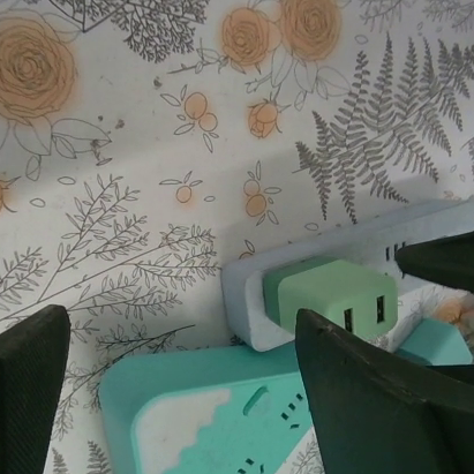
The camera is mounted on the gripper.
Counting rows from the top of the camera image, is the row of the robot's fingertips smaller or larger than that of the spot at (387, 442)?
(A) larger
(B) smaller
B
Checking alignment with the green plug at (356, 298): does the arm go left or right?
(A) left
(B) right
B
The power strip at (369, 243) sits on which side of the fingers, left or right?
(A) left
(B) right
B
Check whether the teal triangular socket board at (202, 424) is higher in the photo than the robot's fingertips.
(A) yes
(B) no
B
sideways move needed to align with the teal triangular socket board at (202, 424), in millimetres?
10 millimetres to the right
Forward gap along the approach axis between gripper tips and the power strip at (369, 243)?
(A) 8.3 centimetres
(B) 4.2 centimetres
A
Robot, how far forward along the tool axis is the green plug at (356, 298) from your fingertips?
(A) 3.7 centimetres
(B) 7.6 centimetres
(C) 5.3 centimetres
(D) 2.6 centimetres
D
